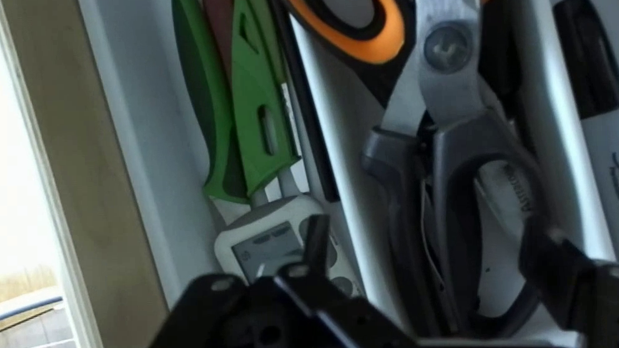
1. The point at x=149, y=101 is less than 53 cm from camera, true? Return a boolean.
True
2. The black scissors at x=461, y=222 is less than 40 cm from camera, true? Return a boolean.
True
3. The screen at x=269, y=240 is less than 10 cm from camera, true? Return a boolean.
False
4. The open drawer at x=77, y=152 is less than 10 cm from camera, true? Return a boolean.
False
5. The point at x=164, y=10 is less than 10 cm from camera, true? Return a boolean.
False
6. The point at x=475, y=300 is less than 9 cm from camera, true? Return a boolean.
False
